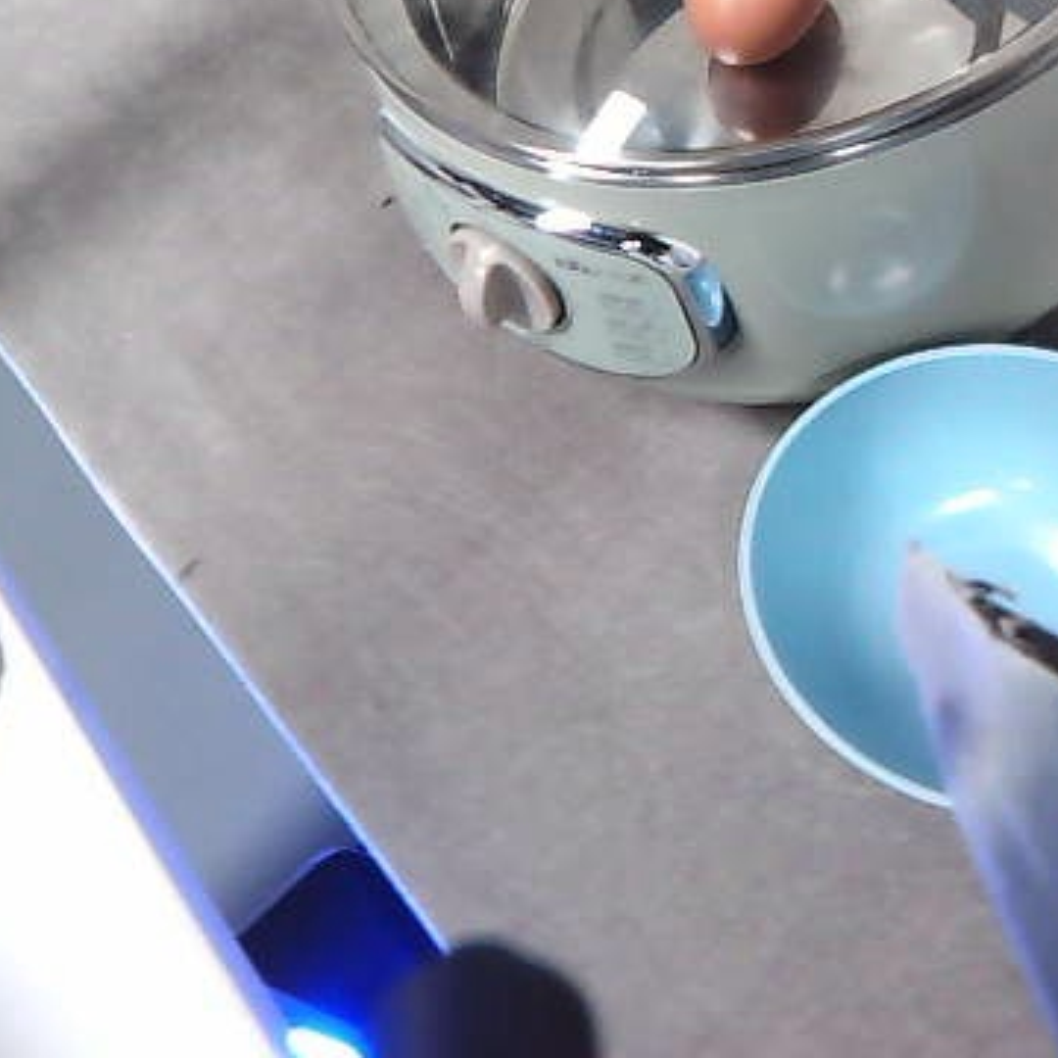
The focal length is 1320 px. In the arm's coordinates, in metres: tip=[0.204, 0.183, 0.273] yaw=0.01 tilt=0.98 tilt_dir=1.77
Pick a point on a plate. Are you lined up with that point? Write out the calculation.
Plate: at (1006, 559)
Going straight down, the gripper lands at: (719, 989)
Gap right in the image ≈ 0.091 m
Gap up in the image ≈ 0.103 m
Image right, in the arm's axes = (cos(yaw), sin(yaw)) = (cos(0.01), sin(0.01)) = (1.000, 0.010)
Image up, in the arm's axes = (-sin(yaw), cos(yaw)) = (-0.010, 1.000)
Move = gap right × image right + gap up × image up = 0.091 × (1.000, 0.010) + 0.103 × (-0.010, 1.000) = (0.090, 0.104) m
Target = tip + move = (0.204, 0.183) + (0.090, 0.104) = (0.294, 0.287) m
Length of the move = √(0.090² + 0.104²) = 0.138 m
Lined up (within 0.02 m)? 0.138 ≥ 0.02, so no
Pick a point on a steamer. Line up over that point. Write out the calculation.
Steamer: at (792, 89)
Going straight down, the gripper lands at: (719, 989)
Gap right in the image ≈ 0.054 m
Gap up in the image ≈ 0.251 m
Image right, in the arm's axes = (cos(yaw), sin(yaw)) = (cos(0.01), sin(0.01)) = (1.000, 0.010)
Image up, in the arm's axes = (-sin(yaw), cos(yaw)) = (-0.010, 1.000)
Move = gap right × image right + gap up × image up = 0.054 × (1.000, 0.010) + 0.251 × (-0.010, 1.000) = (0.051, 0.252) m
Target = tip + move = (0.204, 0.183) + (0.051, 0.252) = (0.255, 0.435) m
Length of the move = √(0.051² + 0.252²) = 0.257 m
Lined up to begin with (within 0.02 m)? 0.257 ≥ 0.02, so no
